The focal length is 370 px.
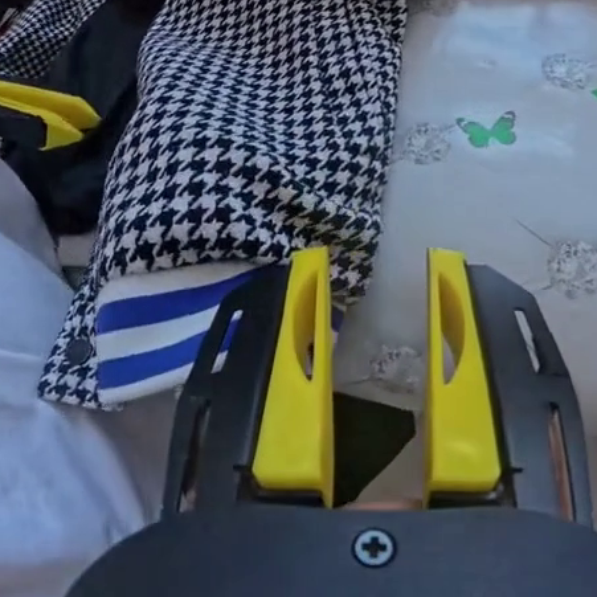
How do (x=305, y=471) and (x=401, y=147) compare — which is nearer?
(x=305, y=471)

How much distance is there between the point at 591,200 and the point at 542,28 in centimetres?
13.1

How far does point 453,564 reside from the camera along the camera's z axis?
0.042 meters

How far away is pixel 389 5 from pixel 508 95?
0.105 metres

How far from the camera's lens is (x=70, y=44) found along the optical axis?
0.341m

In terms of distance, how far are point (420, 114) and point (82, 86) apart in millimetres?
338

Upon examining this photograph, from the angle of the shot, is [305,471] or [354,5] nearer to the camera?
[305,471]

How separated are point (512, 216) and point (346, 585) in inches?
7.14

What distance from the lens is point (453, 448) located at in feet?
0.205

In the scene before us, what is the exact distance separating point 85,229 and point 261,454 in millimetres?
307

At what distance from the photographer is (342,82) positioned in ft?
0.612

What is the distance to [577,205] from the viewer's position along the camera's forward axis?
15.4 cm

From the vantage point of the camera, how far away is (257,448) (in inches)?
2.74

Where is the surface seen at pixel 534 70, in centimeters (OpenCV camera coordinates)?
(14.2, -14.0, 17.0)

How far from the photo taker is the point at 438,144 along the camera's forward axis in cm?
18.7

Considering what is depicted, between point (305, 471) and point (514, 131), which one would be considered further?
point (514, 131)

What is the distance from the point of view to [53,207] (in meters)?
0.299

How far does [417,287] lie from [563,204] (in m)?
0.091

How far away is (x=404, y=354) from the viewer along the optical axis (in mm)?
183

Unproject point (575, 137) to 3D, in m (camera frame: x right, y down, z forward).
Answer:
(0.154, -0.089, 0.157)

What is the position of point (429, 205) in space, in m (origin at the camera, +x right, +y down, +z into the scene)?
(0.069, -0.049, 0.184)
